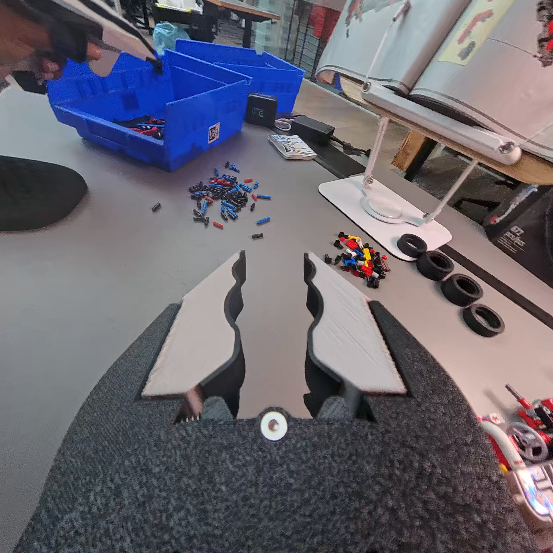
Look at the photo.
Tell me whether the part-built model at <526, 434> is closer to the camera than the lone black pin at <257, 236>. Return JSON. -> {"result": true}
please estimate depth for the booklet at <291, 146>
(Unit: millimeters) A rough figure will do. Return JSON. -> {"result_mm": 530}
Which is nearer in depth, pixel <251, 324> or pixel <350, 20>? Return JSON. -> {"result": "pixel <251, 324>"}
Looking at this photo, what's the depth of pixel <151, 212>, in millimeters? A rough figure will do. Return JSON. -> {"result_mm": 325}
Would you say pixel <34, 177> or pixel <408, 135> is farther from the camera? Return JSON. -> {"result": "pixel <408, 135>"}
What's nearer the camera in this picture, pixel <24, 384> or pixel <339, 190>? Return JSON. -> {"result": "pixel <24, 384>"}
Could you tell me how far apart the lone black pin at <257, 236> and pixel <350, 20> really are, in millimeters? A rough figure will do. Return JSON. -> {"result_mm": 355}
